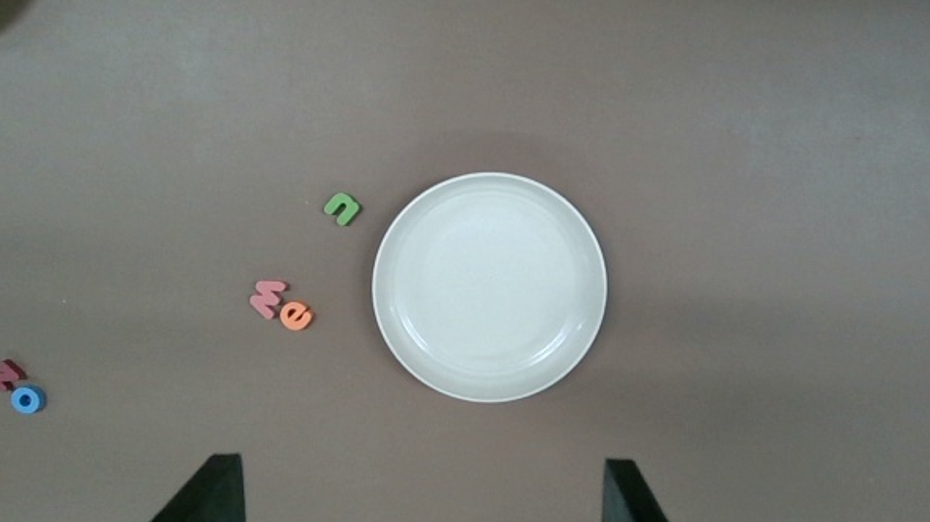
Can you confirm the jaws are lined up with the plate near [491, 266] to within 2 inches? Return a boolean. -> True
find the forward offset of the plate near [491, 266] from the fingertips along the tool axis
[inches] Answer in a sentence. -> Moving straight along its axis, the tool tip reaches the level of the plate near [491, 266] after 14.7 inches.
